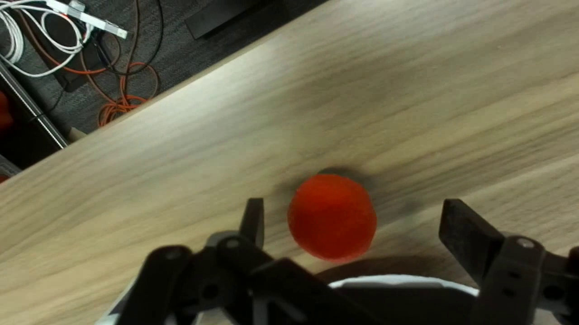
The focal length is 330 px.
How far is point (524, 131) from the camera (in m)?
0.17
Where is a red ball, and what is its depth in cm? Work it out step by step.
Position in the image: (330, 212)
Opposite edges: (290, 203), (375, 232)
Apparent size = √((375 − 290)² + (232 − 203)²) = 90 px
Real size ≈ 4.3 cm
Distance = focal length × real size ÷ apparent size = 330 × 4.3 ÷ 90 = 15.8 cm
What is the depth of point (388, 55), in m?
0.17
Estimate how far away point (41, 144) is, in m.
1.26
